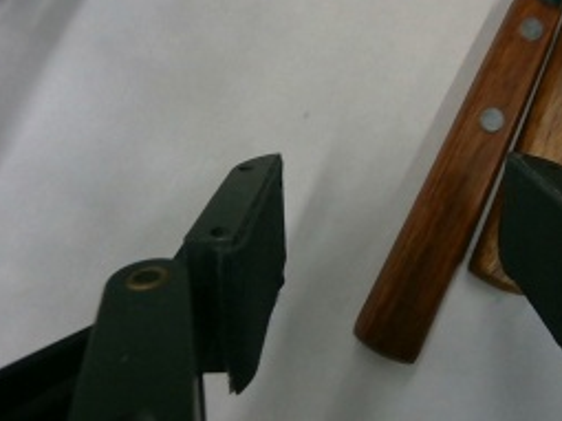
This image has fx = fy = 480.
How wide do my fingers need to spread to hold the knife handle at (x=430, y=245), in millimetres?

The span of the knife handle at (x=430, y=245) from edge to edge is 14 mm.

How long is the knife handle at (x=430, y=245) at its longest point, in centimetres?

Based on the photo, the length of the knife handle at (x=430, y=245) is estimated at 9.8 cm.

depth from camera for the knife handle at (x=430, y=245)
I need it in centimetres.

The z-distance from the camera to the knife handle at (x=430, y=245) is 11.5 cm.

